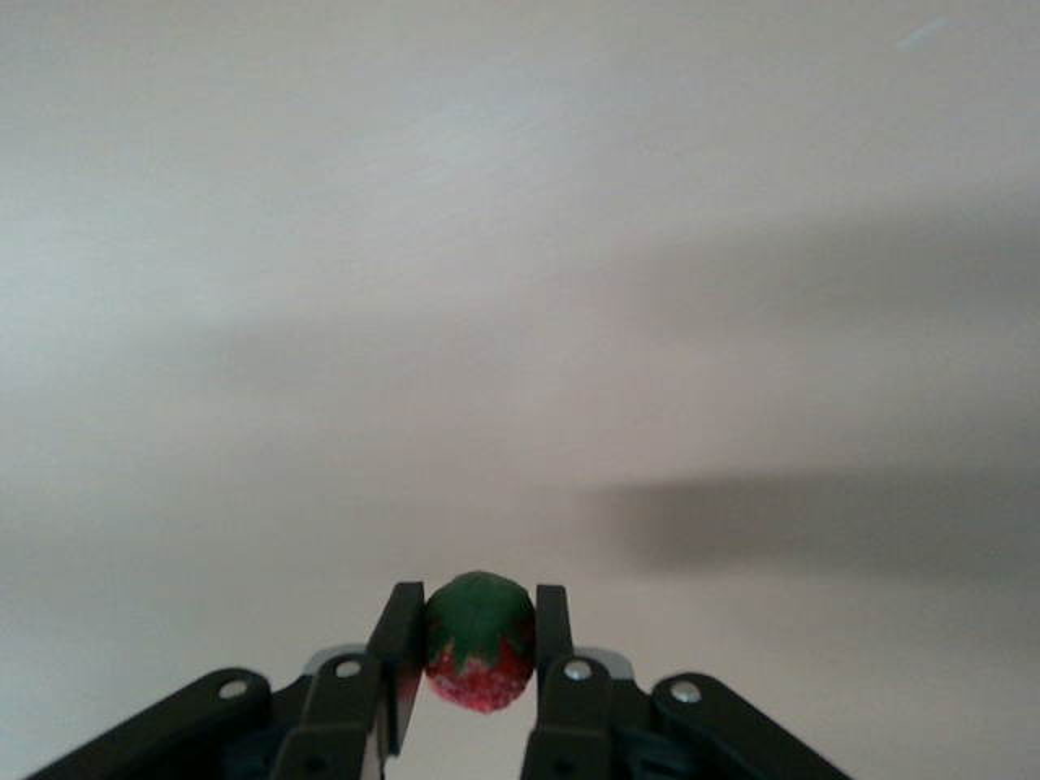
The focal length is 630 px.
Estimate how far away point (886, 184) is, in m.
0.175
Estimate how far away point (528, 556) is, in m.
0.247
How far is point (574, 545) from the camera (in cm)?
23.9
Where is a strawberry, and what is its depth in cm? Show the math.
Pixel: (481, 613)
Edges: (479, 572), (479, 710)
Size in pixels = 710 - 572 = 138 px
Physical size ≈ 3.0 cm
Distance from the camera = focal length × physical size / size in pixels = 630 × 3.0 / 138 = 13.7 cm
